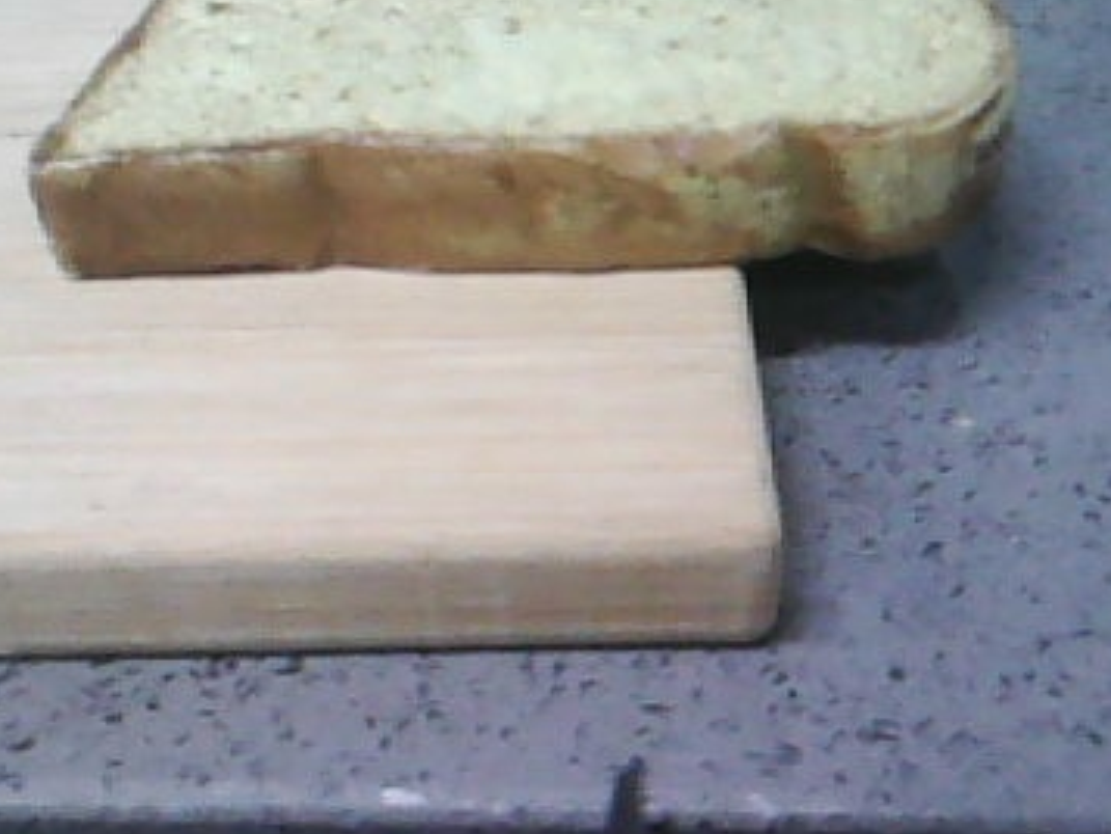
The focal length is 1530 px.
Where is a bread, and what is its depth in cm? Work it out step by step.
Location: (574, 82)
Edge pixels: (81, 87), (1011, 75)
Apparent span = √((1011 − 81)² + (87 − 75)²) = 930 px
Real span ≈ 13.9 cm
Distance = focal length × real span ÷ apparent span = 1530 × 13.9 ÷ 930 = 22.9 cm
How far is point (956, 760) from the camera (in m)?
0.171
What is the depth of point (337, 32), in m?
0.245
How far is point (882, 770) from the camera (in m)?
0.170
